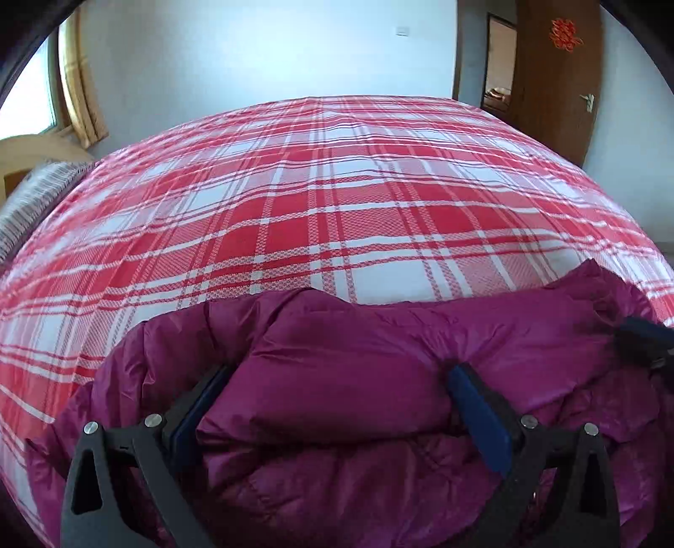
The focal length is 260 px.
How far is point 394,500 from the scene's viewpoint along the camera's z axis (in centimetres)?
7.0

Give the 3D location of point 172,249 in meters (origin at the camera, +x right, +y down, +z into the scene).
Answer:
(-0.139, -0.034, 0.184)

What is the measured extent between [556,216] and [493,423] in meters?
0.26

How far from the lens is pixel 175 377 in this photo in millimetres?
95

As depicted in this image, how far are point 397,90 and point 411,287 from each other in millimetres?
1921

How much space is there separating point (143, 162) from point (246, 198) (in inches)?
17.54

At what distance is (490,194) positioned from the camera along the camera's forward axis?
0.725 feet

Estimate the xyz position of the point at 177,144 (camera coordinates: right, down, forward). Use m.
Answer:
(-0.372, -0.334, 0.444)

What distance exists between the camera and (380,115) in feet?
1.54

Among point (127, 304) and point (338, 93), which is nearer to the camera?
point (127, 304)

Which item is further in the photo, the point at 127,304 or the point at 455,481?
the point at 127,304

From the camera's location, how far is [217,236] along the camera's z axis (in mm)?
187

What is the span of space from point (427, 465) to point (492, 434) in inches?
1.13

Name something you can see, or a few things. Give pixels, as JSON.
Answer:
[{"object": "wooden door", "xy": [560, 84]}]

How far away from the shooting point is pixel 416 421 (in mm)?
90

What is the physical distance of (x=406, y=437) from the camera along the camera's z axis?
89mm

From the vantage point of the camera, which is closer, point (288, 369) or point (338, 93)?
point (288, 369)

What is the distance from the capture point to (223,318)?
0.364ft
